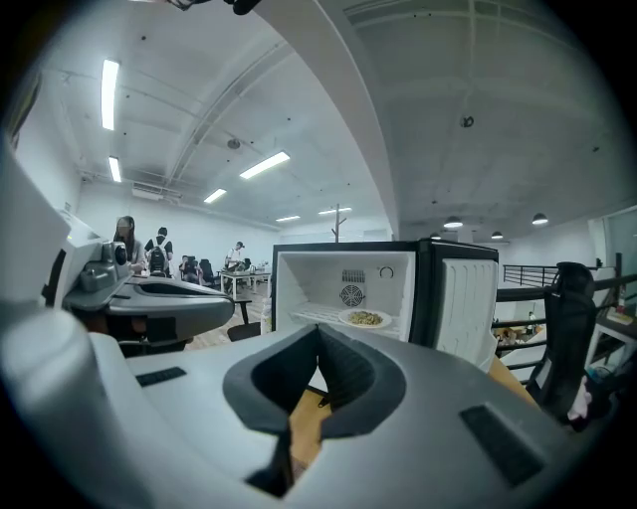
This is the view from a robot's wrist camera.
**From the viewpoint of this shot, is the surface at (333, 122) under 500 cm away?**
Yes.

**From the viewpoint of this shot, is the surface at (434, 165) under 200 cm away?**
No.

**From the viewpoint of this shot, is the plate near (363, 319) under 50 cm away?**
Yes.

